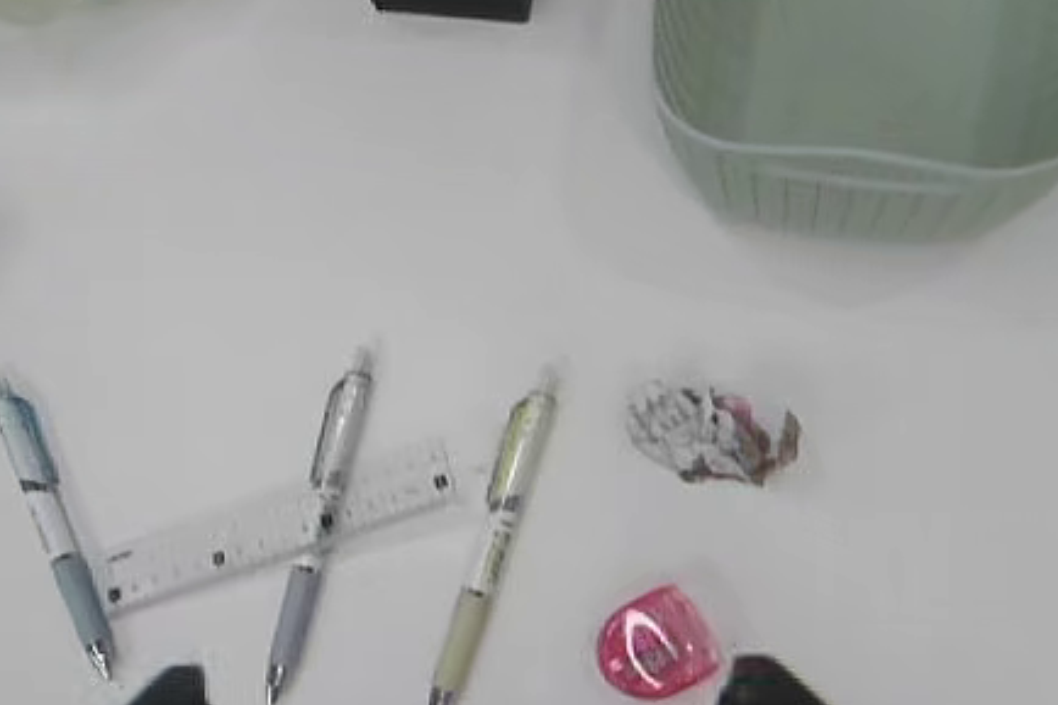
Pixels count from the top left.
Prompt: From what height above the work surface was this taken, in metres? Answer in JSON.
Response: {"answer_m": 0.457}

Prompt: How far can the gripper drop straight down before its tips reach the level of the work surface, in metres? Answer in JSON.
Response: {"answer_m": 0.337}

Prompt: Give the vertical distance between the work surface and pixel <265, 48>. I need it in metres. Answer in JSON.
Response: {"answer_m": 0.000}

